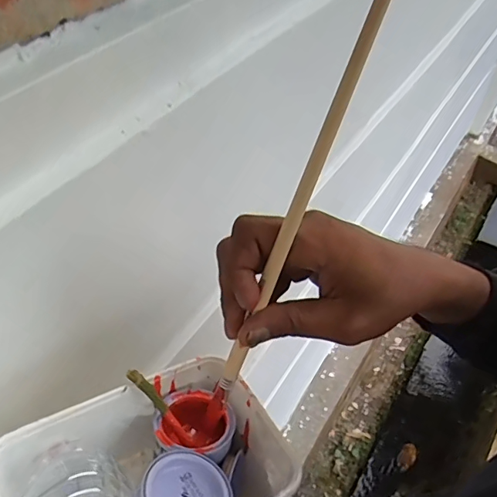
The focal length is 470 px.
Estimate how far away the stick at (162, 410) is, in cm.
33.0
